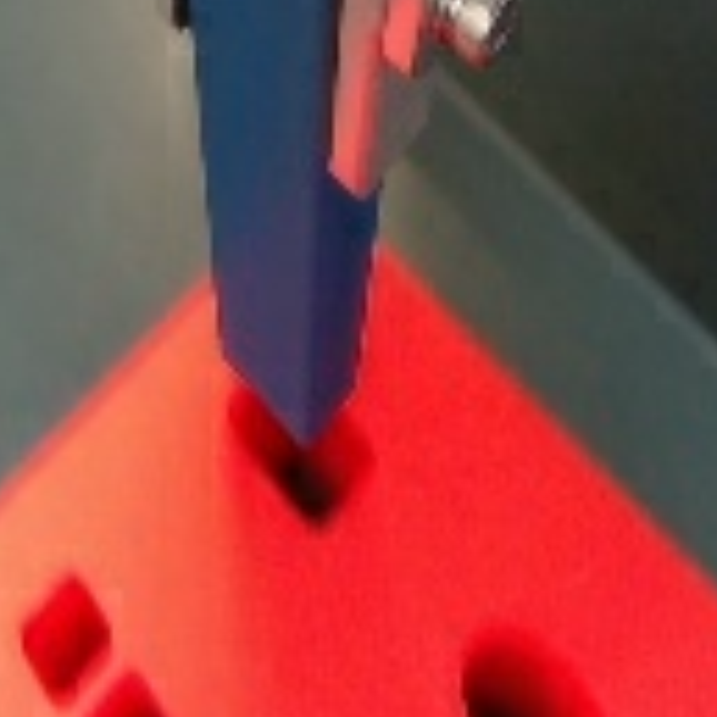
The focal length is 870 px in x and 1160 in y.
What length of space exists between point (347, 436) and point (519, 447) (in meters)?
0.045

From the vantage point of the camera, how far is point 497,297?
1.017ft

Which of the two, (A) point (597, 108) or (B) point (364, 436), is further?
(A) point (597, 108)

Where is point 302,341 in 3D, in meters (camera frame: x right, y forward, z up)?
(-0.012, 0.185, 0.003)

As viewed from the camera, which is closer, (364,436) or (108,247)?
(364,436)

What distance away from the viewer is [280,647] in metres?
0.214

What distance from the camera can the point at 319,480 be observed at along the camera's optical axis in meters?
0.262

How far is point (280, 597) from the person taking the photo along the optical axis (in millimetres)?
218

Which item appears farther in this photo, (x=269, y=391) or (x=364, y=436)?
(x=364, y=436)

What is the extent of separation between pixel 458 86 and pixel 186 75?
0.110 m

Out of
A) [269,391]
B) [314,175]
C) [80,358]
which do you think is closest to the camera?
[314,175]

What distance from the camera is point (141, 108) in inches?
13.34

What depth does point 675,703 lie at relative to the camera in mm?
213

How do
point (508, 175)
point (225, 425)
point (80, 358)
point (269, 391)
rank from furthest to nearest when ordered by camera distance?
1. point (508, 175)
2. point (80, 358)
3. point (225, 425)
4. point (269, 391)

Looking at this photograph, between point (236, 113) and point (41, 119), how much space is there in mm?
217

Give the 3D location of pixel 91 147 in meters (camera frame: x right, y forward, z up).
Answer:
(-0.106, 0.331, 0.063)

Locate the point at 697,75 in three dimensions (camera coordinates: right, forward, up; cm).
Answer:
(10.4, 27.7, 6.6)

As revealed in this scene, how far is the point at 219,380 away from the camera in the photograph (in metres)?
0.240

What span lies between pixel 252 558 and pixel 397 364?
2.23 inches

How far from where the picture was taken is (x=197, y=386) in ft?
0.785

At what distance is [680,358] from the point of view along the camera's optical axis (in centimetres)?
30.3

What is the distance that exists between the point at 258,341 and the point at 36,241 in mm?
153

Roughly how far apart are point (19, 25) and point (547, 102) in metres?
0.222
